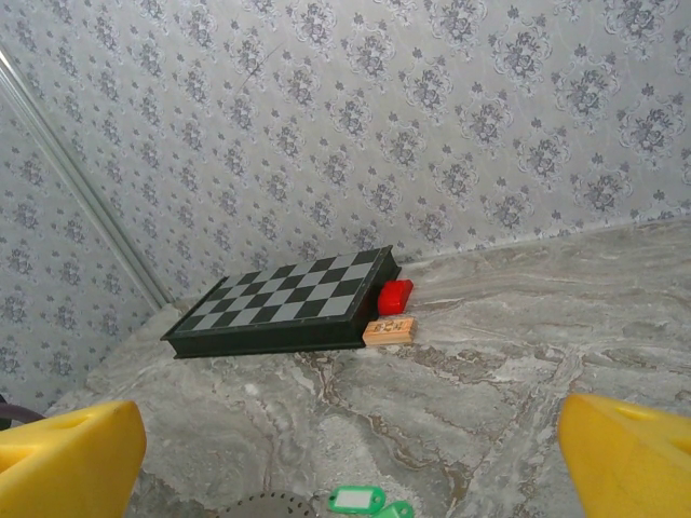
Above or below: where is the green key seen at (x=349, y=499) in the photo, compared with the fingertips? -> Below.
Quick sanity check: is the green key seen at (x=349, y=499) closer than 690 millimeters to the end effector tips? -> Yep.
